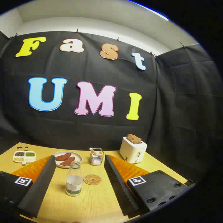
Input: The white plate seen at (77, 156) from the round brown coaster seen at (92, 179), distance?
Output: ~28.3 cm
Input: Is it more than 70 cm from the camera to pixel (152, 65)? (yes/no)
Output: Yes
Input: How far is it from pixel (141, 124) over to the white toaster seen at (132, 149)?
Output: ~55.1 cm
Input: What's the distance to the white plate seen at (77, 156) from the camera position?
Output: ~64.0 cm
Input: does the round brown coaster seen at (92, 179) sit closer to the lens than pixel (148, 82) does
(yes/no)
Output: Yes
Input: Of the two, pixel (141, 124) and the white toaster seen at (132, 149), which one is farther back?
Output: Pixel (141, 124)
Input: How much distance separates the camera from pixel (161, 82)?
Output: ~127.1 cm
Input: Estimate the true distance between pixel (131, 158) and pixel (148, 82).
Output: ~103.7 cm
